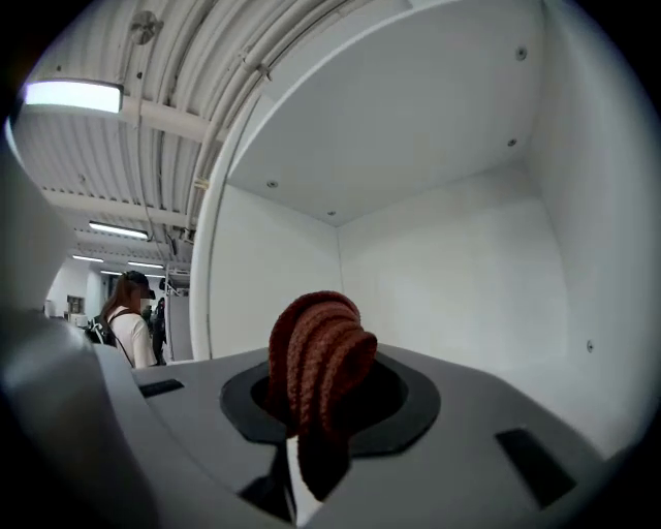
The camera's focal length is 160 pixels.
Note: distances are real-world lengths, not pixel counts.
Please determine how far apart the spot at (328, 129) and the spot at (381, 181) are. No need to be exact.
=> 12 cm.
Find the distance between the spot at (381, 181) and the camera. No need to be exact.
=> 22 cm.
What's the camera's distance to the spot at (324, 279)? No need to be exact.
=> 29 cm.
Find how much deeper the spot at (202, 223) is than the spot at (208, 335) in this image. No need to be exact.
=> 2 cm.
